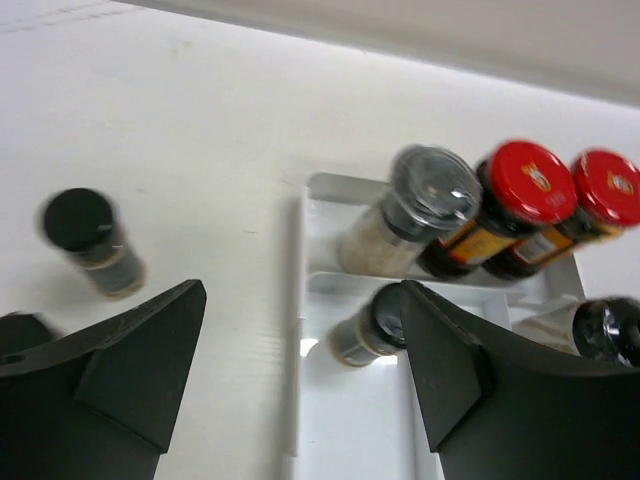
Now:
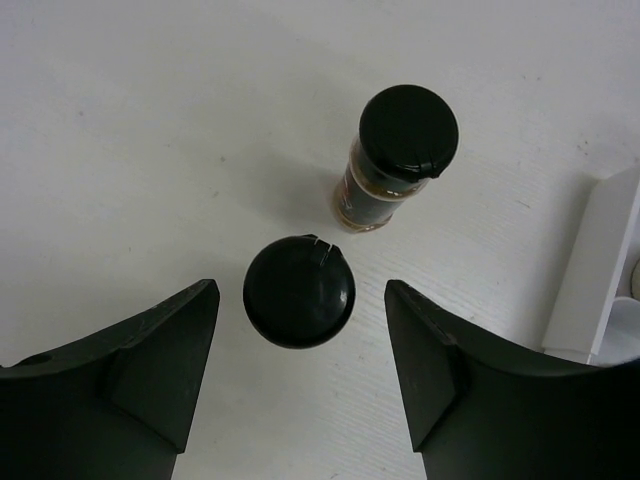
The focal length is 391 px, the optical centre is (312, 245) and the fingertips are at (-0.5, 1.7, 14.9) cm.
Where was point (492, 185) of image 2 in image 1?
[222, 227]
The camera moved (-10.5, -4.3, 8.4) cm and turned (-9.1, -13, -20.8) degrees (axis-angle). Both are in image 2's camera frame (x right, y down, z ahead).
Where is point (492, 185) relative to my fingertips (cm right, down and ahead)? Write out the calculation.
Match in image 1: (222, 227)
Lens distortion: small
Without the rotation = (222, 227) rotated by (9.1, 13, 20.8) degrees = (333, 151)
Disparity in x = 333 − 492 = -159 px
Pixels from centre = 333 − 312 = 21 px
Depth = (focal length × move right − pixels from centre × move ahead) / disparity = (391 × (-10.5) − 21 × 8.4) / (-159) = (-4105.5 − 176.4) / (-159) = -4281.9 / (-159) = 26.9 cm
Right of the camera = (x − centre x) × depth / focal length = (492 − 312) × 26.9 / 391 = 12.4 cm
Down from the camera = (y − centre y) × depth / focal length = (185 − 245) × 26.9 / 391 = -4.1 cm
Offset = (right, down, depth) − fingertips = (12.4, -4.1, 26.9) − (-0.5, 1.7, 14.9) = (12.9, -5.8, 12.0) cm
Between the fingers? no
